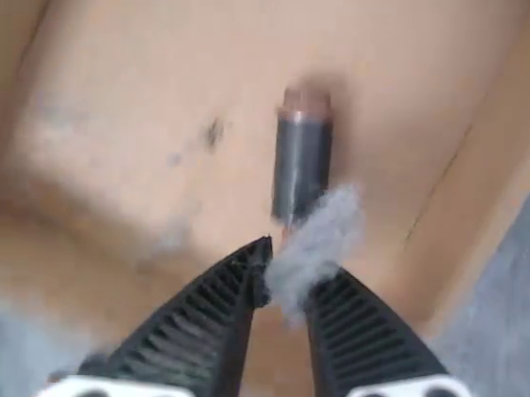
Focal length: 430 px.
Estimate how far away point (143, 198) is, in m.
0.16
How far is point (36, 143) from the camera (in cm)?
15.6
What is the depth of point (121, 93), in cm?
15.2
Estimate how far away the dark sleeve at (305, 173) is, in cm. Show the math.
Physical size ≈ 1.9 cm
Endpoints: (274, 171), (328, 175)
Apparent size = √((328 − 274)² + (175 − 171)²) = 54 px
Distance from the camera = focal length × physical size / apparent size = 430 × 1.9 / 54 = 15.1 cm
